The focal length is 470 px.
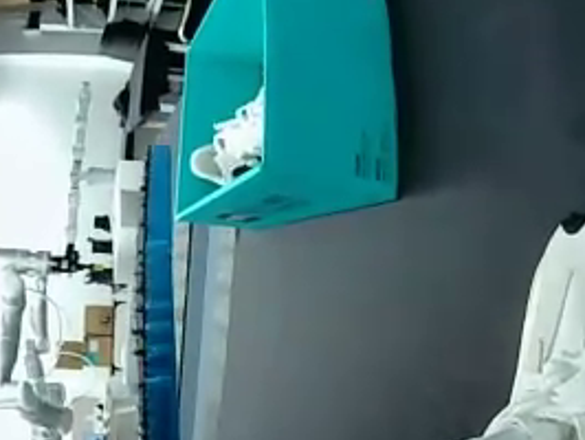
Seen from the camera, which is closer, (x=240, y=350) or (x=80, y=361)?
(x=240, y=350)

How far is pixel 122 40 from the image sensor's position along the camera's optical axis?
422.1 centimetres

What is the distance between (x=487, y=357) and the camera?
307mm

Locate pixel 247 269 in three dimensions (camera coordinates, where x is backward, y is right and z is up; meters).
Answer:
(-0.791, -0.078, -0.085)

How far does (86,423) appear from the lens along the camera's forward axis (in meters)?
3.972

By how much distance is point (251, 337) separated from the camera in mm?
733

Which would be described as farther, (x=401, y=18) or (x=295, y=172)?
(x=401, y=18)

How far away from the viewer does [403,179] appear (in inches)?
17.01

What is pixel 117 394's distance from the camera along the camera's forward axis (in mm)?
3963

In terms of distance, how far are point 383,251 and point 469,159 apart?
135mm

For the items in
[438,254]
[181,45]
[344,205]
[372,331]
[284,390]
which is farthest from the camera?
[181,45]

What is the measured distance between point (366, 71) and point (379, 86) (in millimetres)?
19

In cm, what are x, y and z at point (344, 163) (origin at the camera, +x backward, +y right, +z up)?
(-41.3, 4.7, 5.1)

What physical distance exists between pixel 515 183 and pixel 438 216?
8.6 cm

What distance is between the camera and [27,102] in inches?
165.21

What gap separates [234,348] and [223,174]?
335mm

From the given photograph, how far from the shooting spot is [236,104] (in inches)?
30.33

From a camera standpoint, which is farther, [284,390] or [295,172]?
[284,390]

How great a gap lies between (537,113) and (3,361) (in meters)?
1.635

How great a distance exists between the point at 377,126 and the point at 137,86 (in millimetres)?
3542

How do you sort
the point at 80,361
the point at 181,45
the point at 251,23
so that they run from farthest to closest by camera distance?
the point at 80,361, the point at 181,45, the point at 251,23

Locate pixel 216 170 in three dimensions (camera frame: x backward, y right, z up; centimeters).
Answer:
(-65.1, -10.4, 7.1)

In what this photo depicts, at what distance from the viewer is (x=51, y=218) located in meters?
4.135
